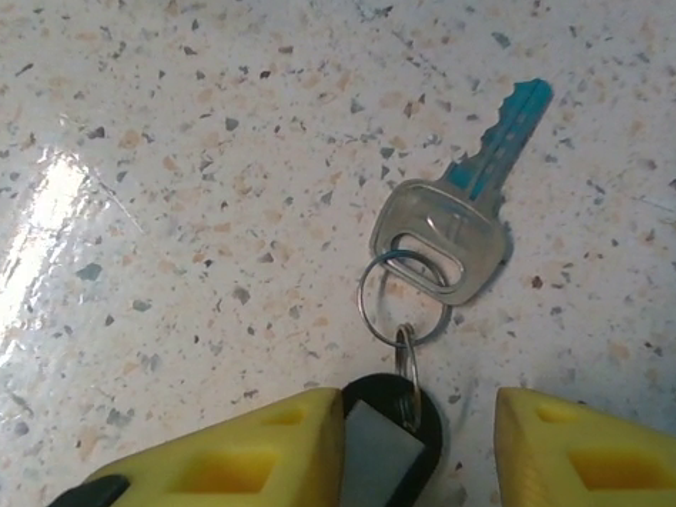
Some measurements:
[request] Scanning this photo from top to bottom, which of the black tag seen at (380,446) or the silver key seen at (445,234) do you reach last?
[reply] The black tag
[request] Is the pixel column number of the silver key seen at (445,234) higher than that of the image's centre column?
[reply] Yes
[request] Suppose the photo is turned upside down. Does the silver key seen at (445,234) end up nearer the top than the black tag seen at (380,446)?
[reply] No
